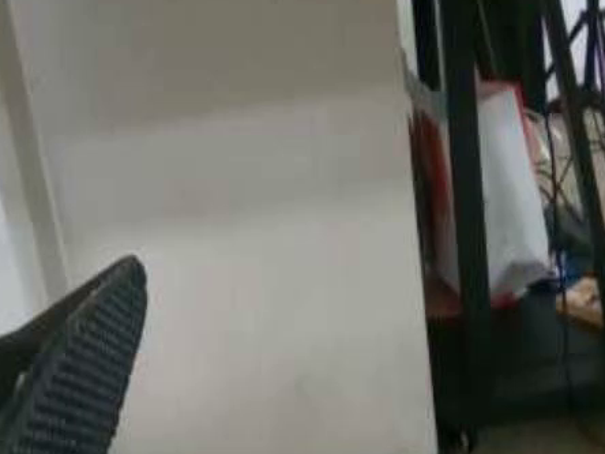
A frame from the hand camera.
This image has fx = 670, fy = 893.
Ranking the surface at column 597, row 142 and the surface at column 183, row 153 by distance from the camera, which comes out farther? the surface at column 597, row 142
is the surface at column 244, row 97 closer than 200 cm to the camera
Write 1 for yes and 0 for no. 1
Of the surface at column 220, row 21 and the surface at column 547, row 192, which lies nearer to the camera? the surface at column 220, row 21
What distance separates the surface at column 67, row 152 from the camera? 85.1 cm
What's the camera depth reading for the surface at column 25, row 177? 80.9 cm
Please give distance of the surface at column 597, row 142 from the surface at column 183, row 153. 129.8 cm
